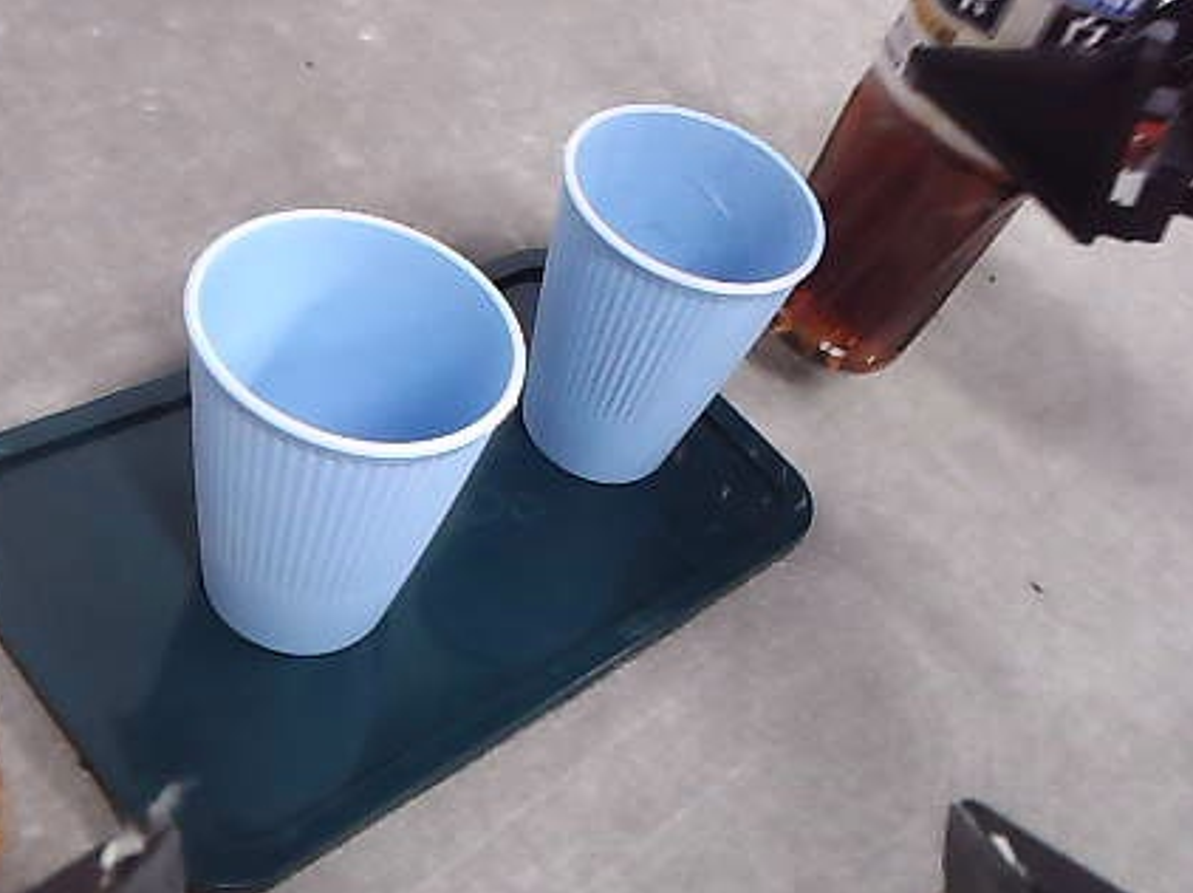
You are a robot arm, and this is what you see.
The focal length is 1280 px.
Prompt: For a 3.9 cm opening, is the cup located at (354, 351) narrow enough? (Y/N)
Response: N

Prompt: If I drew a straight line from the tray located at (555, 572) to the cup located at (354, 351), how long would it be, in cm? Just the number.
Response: 10.8

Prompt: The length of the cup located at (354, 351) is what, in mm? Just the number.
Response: 119

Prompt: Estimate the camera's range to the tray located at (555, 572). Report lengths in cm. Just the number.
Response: 42.9

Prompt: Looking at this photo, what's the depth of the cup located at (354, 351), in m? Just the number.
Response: 0.364

